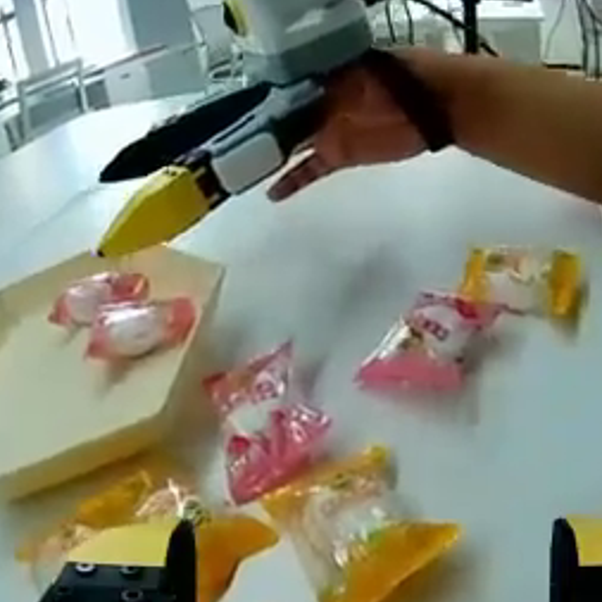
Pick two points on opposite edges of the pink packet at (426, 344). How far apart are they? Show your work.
Actual size ≈ 3.9 cm
Edges: (391, 326), (467, 365)
Apparent size = √((467 − 391)² + (365 − 326)²) = 85 px
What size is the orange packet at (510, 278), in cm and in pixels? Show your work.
Actual size ≈ 6.4 cm
Edges: (464, 273), (582, 286)
Apparent size = √((582 − 464)² + (286 − 273)²) = 119 px
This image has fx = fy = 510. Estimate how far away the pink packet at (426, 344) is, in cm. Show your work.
Depth = focal length × actual size ÷ apparent size = 510 × 3.9 ÷ 85 = 23.4 cm
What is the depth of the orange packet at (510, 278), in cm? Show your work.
Depth = focal length × actual size ÷ apparent size = 510 × 6.4 ÷ 119 = 27.4 cm
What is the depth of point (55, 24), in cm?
431.6
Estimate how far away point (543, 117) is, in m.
0.274
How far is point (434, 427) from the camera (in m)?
0.205
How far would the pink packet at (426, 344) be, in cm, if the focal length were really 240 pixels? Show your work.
Depth = focal length × actual size ÷ apparent size = 240 × 3.9 ÷ 85 = 11.0 cm
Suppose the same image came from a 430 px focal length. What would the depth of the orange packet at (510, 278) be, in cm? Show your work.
Depth = focal length × actual size ÷ apparent size = 430 × 6.4 ÷ 119 = 23.1 cm
